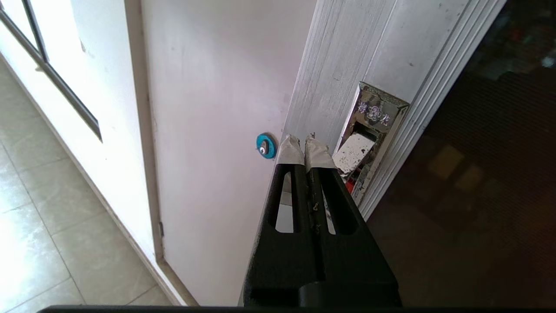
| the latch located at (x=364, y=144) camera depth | 15.8 centimetres |
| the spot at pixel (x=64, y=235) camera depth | 140.3 centimetres |
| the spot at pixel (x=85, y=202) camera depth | 155.1 centimetres |
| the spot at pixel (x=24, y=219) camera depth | 144.7 centimetres |
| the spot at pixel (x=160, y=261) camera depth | 126.0 centimetres |
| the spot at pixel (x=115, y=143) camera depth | 113.4 centimetres |
